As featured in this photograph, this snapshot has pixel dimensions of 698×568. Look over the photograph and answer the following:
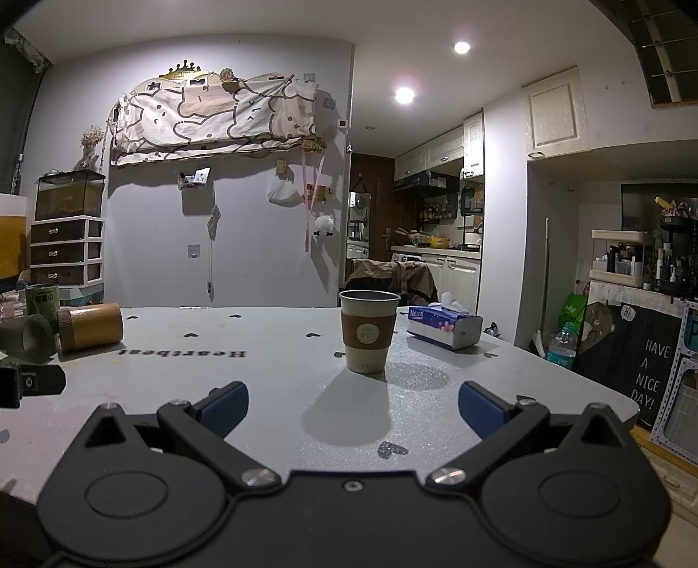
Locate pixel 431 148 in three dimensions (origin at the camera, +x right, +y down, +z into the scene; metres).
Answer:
(0.726, -1.485, 2.809)

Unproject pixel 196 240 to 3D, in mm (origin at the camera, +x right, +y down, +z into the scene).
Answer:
(-711, -284, 1306)

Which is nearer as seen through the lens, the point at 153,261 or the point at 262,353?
the point at 262,353

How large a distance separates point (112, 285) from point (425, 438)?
152.5 cm

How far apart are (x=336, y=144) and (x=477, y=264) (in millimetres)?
1340

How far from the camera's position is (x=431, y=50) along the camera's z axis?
1321mm

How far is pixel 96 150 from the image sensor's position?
1028 millimetres

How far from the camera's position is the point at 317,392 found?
0.382 meters

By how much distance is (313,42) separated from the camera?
1248 millimetres

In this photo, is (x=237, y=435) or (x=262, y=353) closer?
(x=237, y=435)

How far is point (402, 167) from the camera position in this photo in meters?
3.469

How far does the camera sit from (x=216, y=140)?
1201 mm

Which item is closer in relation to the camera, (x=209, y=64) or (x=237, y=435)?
(x=237, y=435)

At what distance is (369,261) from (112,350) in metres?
1.208

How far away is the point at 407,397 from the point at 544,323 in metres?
1.821

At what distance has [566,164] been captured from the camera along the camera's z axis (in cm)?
143.2

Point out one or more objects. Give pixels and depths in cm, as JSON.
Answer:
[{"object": "tissue pack", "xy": [445, 326], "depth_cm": 55.7}, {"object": "table", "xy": [279, 393], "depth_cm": 37.1}, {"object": "paper cup", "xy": [369, 332], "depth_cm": 42.9}]

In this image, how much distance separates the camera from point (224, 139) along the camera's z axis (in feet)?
3.975
